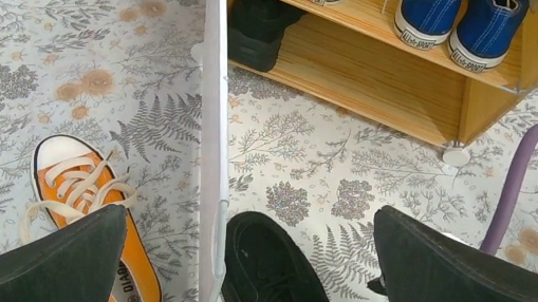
Q: If the wrist camera were aimed at the orange shoe at (x=76, y=183), which way should it pan to aim at the black shoe at (x=273, y=291), left or right?
A: Right.
Q: Which way must the camera pan, left or right, for the orange shoe at (x=76, y=183) to leave the frame without ever passing the middle?
A: Right.
Q: With image rows numbered from the top starting at zero, is the row number of the black shoe at (x=273, y=291) larger than that of the orange shoe at (x=76, y=183)?
A: Yes.
